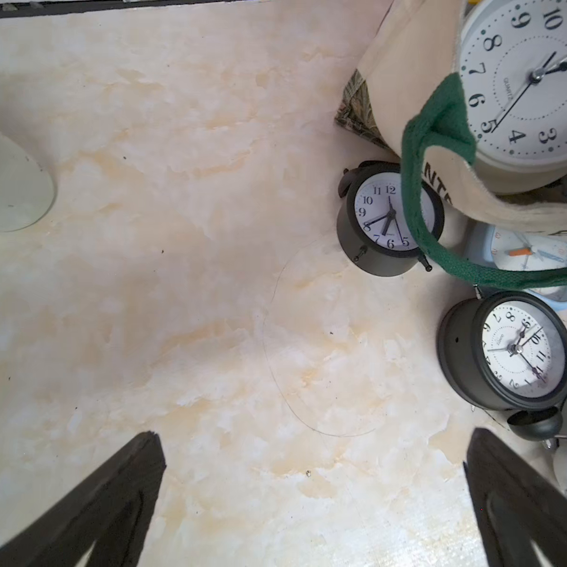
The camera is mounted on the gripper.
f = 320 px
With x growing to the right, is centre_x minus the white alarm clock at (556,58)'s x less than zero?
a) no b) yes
b) yes

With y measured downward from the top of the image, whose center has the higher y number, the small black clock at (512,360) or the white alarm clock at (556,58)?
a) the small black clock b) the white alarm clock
a) the small black clock

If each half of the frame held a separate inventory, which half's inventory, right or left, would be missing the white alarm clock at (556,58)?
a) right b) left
b) left

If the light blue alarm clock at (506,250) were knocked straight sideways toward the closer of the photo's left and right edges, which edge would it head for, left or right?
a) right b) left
a) right

